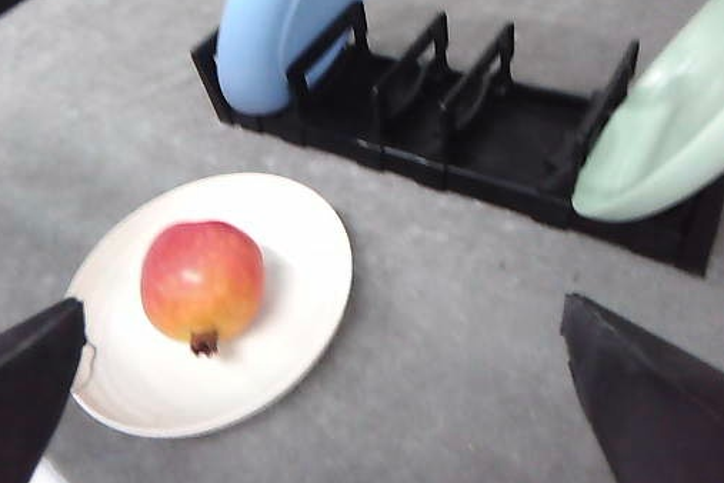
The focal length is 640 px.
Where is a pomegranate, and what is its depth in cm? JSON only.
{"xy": [202, 277], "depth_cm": 37.9}
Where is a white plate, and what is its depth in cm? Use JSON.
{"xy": [142, 382], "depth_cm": 40.4}
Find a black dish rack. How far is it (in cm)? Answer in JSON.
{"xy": [480, 135], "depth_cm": 49.6}
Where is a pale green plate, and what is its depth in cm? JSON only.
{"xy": [649, 132], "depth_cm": 43.0}
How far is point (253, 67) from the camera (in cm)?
46.9
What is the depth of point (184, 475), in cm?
36.5
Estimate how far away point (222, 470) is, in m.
0.362
